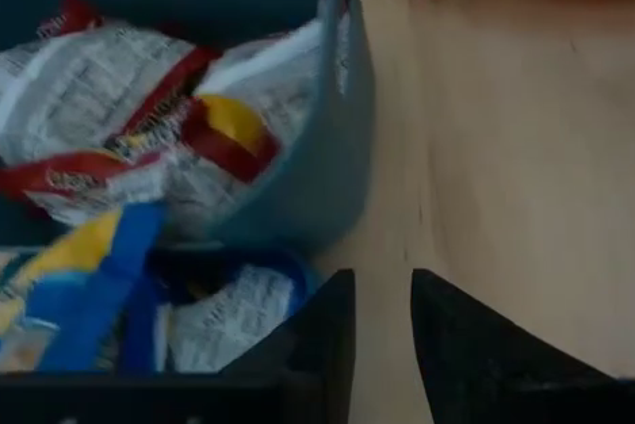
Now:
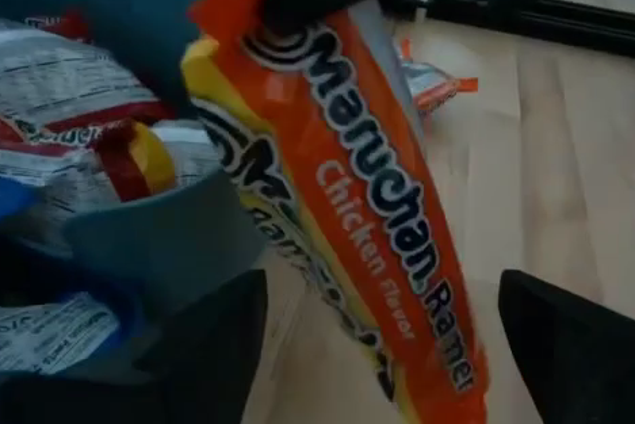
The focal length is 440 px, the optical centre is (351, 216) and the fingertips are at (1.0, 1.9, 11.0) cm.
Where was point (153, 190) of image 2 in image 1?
[256, 152]
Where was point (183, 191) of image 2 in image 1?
[298, 144]
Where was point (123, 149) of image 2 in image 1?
[206, 127]
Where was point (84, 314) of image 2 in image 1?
[260, 284]
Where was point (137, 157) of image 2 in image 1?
[222, 127]
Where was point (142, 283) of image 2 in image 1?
[289, 238]
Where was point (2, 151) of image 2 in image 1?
[111, 179]
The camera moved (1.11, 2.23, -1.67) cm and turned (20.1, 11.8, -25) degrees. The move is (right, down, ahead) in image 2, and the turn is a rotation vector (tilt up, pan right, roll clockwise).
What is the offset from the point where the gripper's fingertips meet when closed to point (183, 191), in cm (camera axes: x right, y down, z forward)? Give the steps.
Match in image 1: (298, 144)
Lens distortion: small
With the camera's turn undone = (298, 144) rotated by (-20.1, -11.8, 25) degrees = (208, 259)
Shift in y = 259 - 191 = 68 px
Pixels from centre = 259 - 216 = 43 px
Depth = (focal length × move down - pixels from centre × move ahead) / shift = (440 × 2.23 - 43 × (-1.67)) / 68 = (981.2 - (-71.81)) / 68 = 1053.01 / 68 = 15.5 cm
Right of the camera = (x - centre x) × depth / focal length = (183 - 351) × 15.5 / 440 = -5.9 cm
Down from the camera = (y - centre y) × depth / focal length = (191 - 216) × 15.5 / 440 = -0.9 cm
From the fingertips = (right, down, depth) - fingertips = (-5.9, -0.9, 15.5) - (1.0, 1.9, 11.0) = (-6.9, -2.8, 4.5) cm
Between the fingers? no
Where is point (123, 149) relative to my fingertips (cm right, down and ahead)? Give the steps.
Match in image 1: (206, 127)
Lens distortion: small
With the camera's turn undone = (206, 127) rotated by (-20.1, -11.8, 25) degrees = (128, 201)
Shift in y = 201 - 149 = 52 px
Pixels from centre = 201 - 216 = -15 px
Depth = (focal length × move down - pixels from centre × move ahead) / shift = (440 × 2.23 - (-15) × (-1.67)) / 52 = (981.2 - 25.05) / 52 = 956.15 / 52 = 18.4 cm
Right of the camera = (x - centre x) × depth / focal length = (123 - 351) × 18.4 / 440 = -9.5 cm
Down from the camera = (y - centre y) × depth / focal length = (149 - 216) × 18.4 / 440 = -2.8 cm
From the fingertips = (right, down, depth) - fingertips = (-9.5, -2.8, 18.4) - (1.0, 1.9, 11.0) = (-10.5, -4.7, 7.4) cm
Between the fingers? no
